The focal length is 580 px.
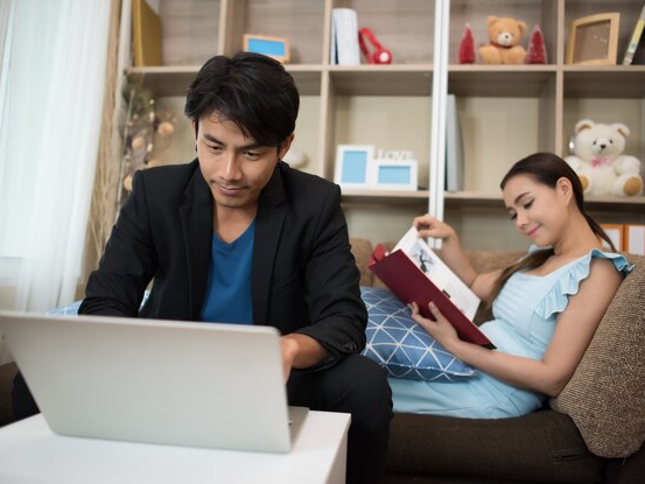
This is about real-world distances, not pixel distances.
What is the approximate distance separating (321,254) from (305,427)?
18.4 inches

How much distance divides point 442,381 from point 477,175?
141 cm

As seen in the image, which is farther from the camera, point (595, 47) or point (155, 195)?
point (595, 47)

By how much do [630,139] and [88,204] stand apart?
7.23 feet

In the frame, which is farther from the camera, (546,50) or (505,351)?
(546,50)

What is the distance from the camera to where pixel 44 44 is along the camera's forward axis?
5.86 feet

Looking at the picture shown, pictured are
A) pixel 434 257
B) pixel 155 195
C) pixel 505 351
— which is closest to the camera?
pixel 155 195

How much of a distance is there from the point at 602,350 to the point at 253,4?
7.34 ft

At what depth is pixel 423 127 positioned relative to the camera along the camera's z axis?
104 inches

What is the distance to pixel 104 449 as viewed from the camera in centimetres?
64

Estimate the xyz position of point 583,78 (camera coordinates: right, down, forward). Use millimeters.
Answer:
(1020, -638, 2294)

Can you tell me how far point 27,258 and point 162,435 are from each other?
4.36 feet

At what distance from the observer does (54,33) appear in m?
1.84

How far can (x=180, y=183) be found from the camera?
44.7 inches

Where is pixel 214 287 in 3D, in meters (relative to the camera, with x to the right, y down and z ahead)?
(-0.21, 0.09, 1.13)

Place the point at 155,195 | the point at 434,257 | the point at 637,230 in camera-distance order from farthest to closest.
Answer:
the point at 637,230, the point at 434,257, the point at 155,195

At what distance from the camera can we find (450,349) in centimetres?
141

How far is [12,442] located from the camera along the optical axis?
0.64 metres

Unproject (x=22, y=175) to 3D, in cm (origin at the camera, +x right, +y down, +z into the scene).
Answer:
(-88, -20, 170)

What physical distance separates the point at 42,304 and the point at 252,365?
4.98ft

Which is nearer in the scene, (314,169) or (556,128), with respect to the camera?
(556,128)

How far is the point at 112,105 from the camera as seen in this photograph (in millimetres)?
2327

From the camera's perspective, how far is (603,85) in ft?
7.78
